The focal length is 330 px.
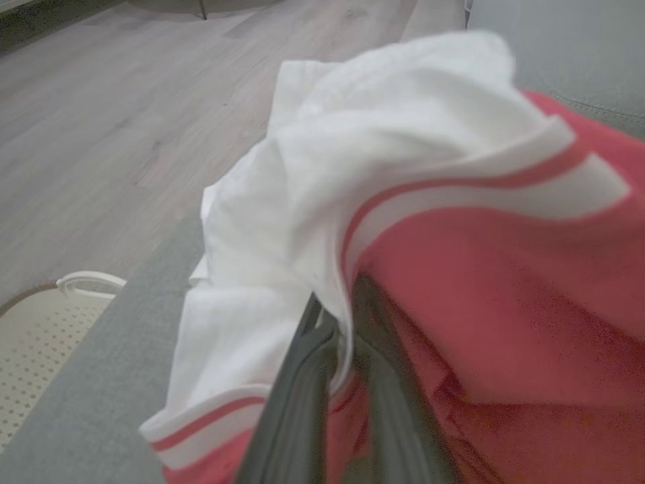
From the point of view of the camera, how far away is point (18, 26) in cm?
149.7

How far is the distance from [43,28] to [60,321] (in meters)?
1.671

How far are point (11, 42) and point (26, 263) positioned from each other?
1.352 meters

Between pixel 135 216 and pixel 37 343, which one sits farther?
pixel 135 216

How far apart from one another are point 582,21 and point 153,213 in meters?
0.820

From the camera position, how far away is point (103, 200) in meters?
0.750

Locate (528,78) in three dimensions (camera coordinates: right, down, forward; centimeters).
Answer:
(25.8, -20.5, 39.8)

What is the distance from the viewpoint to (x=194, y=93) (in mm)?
1047

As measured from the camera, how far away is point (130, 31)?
1384 mm

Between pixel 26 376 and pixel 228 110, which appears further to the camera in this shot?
pixel 228 110

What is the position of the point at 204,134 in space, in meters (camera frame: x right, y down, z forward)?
(-0.311, -0.286, 0.904)

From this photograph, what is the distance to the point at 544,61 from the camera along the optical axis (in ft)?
1.328

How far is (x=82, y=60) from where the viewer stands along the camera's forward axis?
1.226m

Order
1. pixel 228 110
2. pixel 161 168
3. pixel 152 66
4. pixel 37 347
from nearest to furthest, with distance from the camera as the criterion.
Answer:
1. pixel 37 347
2. pixel 161 168
3. pixel 228 110
4. pixel 152 66

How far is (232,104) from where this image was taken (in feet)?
3.270

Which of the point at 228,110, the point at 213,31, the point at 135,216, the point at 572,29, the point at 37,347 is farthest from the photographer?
the point at 213,31

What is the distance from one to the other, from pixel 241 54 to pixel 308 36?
0.292 meters

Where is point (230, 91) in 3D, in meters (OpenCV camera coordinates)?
(-0.282, -0.461, 1.044)

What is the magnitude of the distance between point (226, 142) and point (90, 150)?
0.346 m

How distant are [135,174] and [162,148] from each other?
0.107 metres

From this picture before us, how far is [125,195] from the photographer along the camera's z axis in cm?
75.9

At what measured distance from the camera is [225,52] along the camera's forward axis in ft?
4.057

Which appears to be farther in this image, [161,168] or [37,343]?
[161,168]
